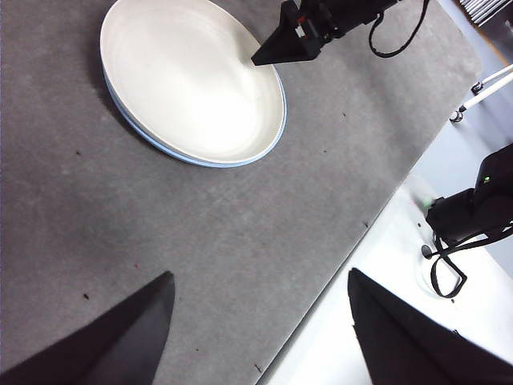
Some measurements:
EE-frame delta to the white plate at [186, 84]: 0.084 m left, 0.043 m up, 0.307 m forward
